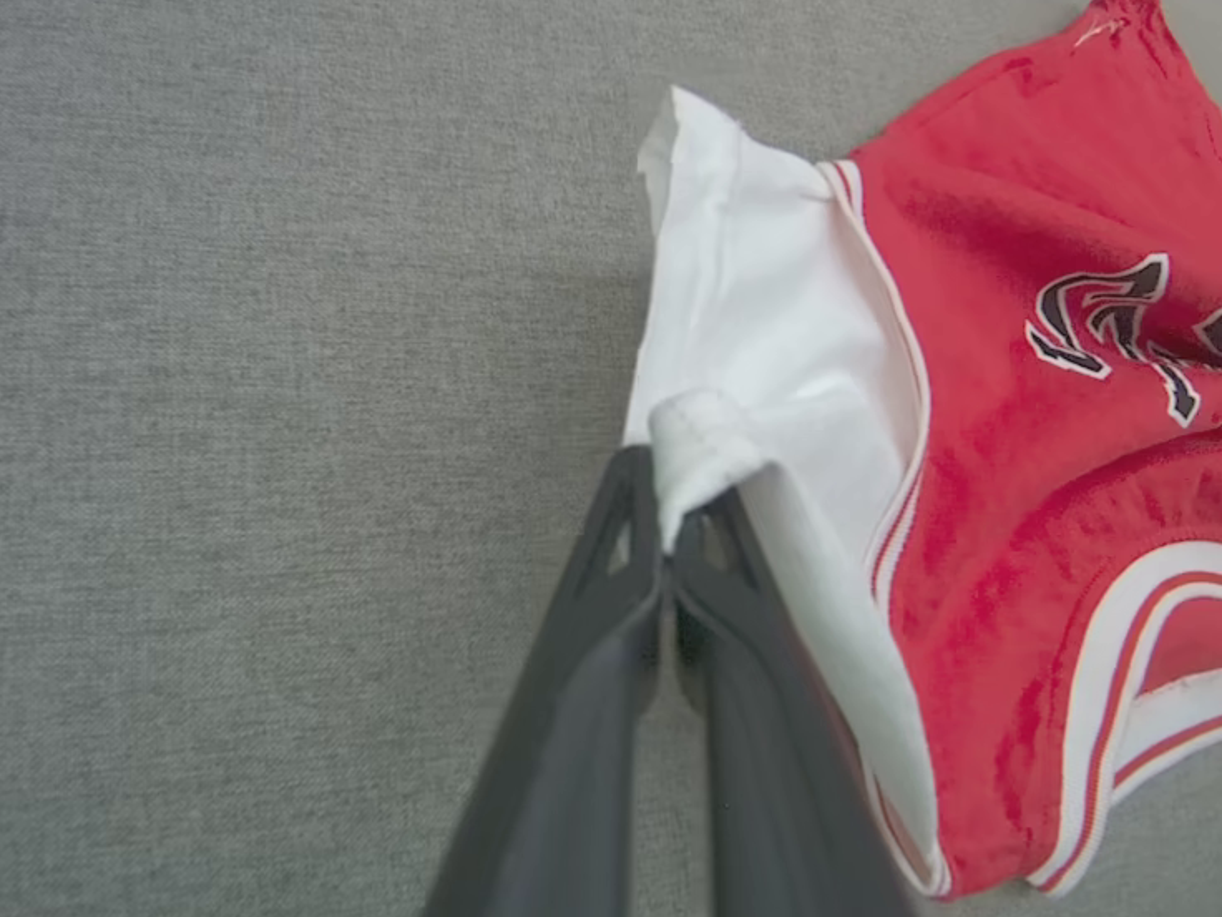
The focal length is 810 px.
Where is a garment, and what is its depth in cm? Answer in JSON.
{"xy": [1158, 527], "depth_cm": 25.1}
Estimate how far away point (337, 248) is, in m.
0.193
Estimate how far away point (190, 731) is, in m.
0.152
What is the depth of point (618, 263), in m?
0.218
